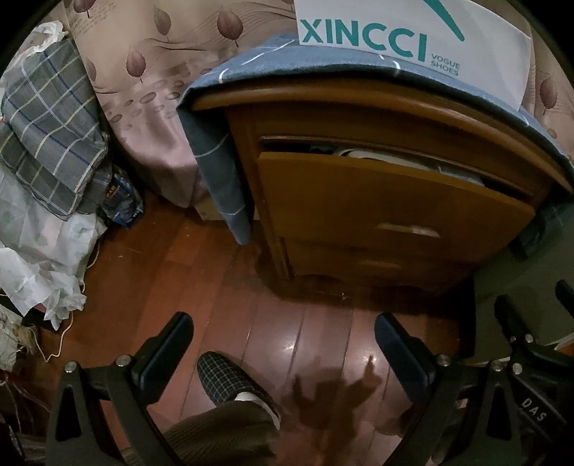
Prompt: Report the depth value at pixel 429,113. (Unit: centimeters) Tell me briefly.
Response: The distance from the camera to pixel 429,113 is 11.6 centimetres.

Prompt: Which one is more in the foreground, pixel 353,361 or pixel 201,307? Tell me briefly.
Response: In the comparison between pixel 353,361 and pixel 201,307, the closer to the camera is pixel 353,361.

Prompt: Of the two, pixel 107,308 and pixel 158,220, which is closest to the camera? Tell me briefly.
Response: Looking at pixel 107,308 and pixel 158,220, the camera sits closer to pixel 107,308.

